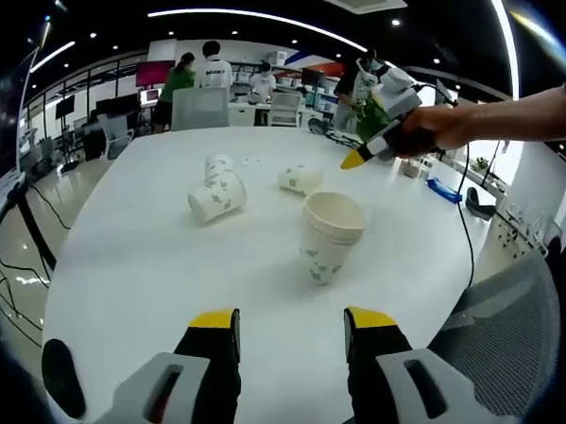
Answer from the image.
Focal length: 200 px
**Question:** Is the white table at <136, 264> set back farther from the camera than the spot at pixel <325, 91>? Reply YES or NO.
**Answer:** NO

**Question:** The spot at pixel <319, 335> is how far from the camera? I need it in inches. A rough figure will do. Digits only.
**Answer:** 7

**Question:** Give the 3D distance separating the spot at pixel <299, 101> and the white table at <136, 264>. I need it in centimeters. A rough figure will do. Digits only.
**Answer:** 316

